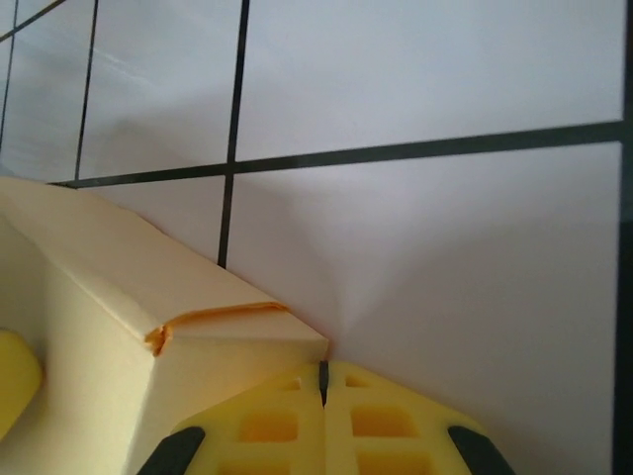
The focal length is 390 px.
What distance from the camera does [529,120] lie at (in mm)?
77

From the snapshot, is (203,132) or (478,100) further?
(203,132)

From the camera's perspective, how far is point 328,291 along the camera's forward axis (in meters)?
0.099

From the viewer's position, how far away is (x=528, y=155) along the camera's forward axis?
7.7 centimetres

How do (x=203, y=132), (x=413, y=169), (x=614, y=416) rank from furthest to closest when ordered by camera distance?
(x=203, y=132) > (x=413, y=169) > (x=614, y=416)

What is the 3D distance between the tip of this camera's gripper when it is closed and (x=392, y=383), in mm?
22

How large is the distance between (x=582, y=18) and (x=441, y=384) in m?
0.077

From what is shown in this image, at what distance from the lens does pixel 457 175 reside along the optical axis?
8.4cm

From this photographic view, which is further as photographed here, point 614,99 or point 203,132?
point 203,132

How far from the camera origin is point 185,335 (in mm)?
73

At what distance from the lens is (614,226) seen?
0.068 metres

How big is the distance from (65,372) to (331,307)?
0.206ft

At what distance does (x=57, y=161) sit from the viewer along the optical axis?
7.50 inches

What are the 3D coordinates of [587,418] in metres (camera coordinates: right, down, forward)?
(0.048, 0.031, 0.068)

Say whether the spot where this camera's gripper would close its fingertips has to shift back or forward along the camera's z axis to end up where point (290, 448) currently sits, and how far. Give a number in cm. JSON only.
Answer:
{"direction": "back", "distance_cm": 3.5}

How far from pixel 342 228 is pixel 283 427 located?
48 mm

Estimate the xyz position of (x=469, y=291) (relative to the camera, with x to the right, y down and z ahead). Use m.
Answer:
(0.032, 0.010, 0.081)

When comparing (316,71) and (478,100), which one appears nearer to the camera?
(478,100)

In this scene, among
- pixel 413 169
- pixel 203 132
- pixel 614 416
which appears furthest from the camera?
pixel 203 132

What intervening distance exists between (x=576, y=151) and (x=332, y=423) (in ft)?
0.217

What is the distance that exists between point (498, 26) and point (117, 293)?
0.321 feet

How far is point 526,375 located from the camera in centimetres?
7.4

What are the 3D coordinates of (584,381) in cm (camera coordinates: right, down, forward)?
(4.8, 2.5, 6.9)

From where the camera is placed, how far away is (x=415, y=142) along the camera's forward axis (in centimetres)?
9.0

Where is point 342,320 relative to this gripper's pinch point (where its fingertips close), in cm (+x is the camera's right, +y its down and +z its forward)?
(0.4, -1.5, 0.4)

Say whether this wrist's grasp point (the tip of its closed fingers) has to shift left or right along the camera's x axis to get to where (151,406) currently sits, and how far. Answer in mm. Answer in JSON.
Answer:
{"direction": "left", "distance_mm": 33}

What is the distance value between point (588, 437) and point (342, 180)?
72 millimetres
